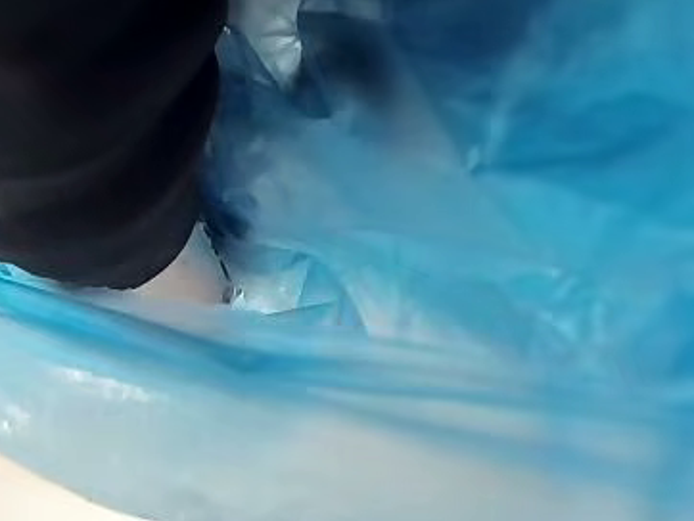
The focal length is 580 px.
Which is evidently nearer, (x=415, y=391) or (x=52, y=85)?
(x=52, y=85)

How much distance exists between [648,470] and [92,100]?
123mm

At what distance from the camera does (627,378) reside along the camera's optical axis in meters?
0.127

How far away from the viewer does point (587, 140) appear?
11.5 centimetres

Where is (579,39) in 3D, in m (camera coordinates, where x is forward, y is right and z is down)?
(0.125, 0.045, -0.044)

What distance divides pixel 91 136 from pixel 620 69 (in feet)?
0.359

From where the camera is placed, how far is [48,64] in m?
0.056

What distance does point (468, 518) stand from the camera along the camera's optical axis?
0.124 metres

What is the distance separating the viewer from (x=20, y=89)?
2.23 inches

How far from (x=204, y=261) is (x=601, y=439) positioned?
0.285ft

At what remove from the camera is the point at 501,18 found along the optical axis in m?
0.112

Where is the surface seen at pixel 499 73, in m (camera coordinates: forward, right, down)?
(0.112, 0.027, -0.034)

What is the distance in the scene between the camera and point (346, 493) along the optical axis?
119mm

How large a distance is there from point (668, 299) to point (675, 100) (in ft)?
0.136

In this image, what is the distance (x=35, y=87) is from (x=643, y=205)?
105 millimetres

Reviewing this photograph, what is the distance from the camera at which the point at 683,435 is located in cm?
12.7

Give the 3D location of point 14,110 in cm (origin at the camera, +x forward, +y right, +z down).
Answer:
(5.9, -3.7, -1.7)

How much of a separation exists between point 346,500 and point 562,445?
0.143 ft

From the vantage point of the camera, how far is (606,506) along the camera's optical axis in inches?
5.00
